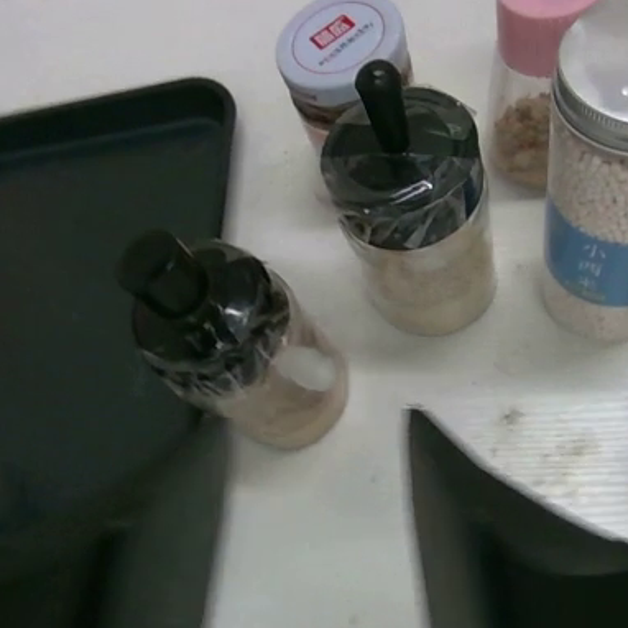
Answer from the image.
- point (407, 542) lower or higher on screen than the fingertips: lower
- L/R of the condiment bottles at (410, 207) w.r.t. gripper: right
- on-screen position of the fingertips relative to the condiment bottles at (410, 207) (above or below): below
